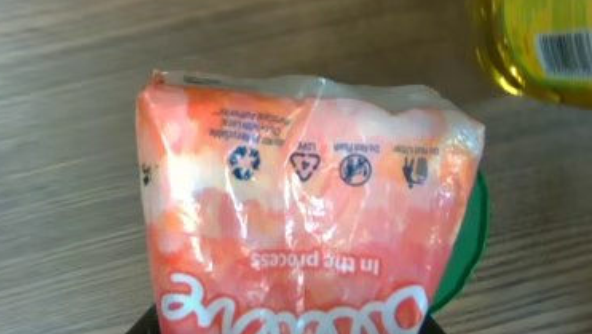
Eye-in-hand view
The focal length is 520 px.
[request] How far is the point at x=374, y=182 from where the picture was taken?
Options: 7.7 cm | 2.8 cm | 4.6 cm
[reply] 7.7 cm
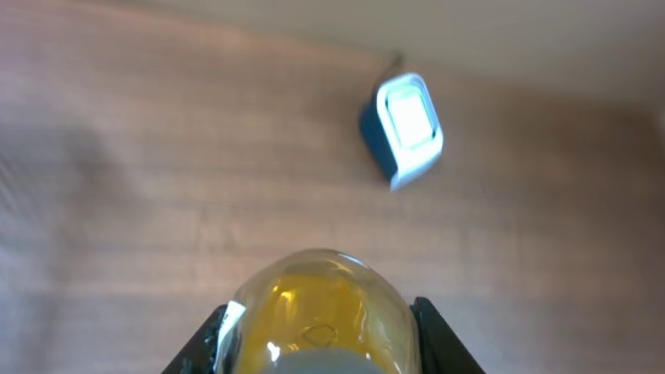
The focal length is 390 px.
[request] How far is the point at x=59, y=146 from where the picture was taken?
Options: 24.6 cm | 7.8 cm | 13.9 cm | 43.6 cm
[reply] 43.6 cm
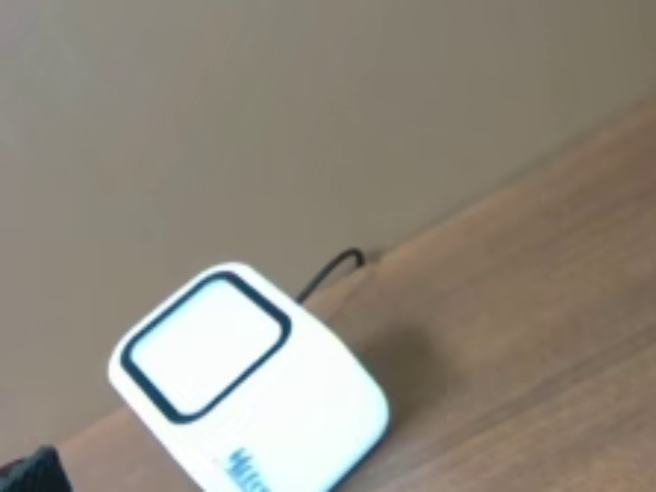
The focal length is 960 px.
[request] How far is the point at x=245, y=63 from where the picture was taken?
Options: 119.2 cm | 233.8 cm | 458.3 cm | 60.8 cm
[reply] 60.8 cm
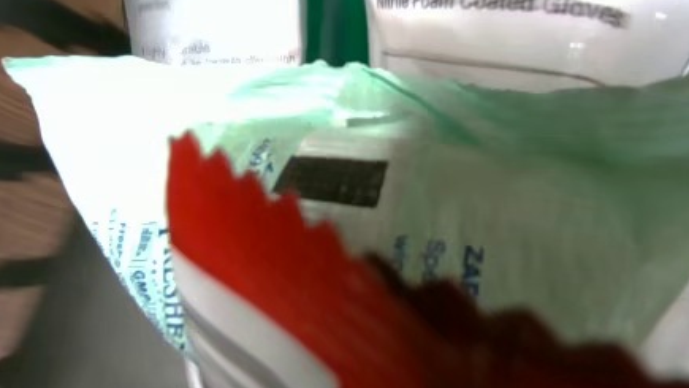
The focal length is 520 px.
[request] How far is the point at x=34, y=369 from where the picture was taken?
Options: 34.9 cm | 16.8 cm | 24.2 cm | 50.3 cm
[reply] 16.8 cm
